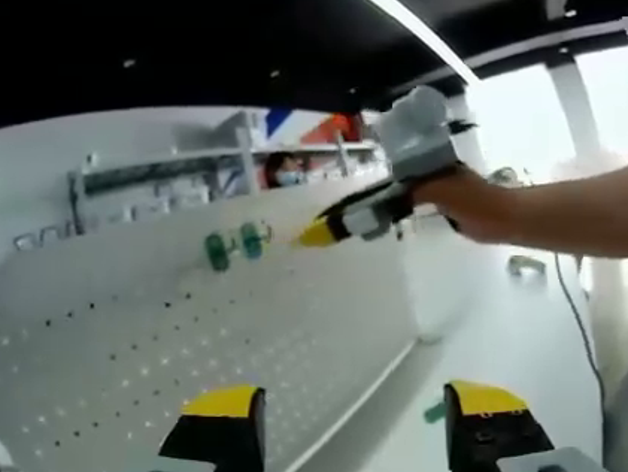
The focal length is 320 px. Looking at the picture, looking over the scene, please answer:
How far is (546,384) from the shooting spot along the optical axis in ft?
1.093

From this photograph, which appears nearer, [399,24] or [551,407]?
[551,407]

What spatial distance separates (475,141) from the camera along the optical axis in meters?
4.843

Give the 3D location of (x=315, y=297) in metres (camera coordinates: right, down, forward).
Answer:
(0.001, 0.089, 0.451)

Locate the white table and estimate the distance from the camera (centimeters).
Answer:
(464, 366), 47.9 centimeters

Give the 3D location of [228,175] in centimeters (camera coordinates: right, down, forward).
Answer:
(-91.3, -63.7, 326.3)

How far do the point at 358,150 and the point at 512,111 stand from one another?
278.6 cm

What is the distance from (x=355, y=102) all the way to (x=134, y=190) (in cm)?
355.3

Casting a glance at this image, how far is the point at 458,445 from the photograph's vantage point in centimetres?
6.7

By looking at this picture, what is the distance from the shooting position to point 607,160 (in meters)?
3.318

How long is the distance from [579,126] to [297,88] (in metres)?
4.465

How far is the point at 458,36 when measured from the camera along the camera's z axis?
3.463 metres

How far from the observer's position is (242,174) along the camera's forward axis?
10.456ft

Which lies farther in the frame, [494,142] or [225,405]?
[494,142]

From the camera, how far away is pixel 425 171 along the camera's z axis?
26.3 cm

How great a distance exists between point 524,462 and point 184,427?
0.090m

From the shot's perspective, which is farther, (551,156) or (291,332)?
(551,156)

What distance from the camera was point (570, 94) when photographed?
350.4 centimetres
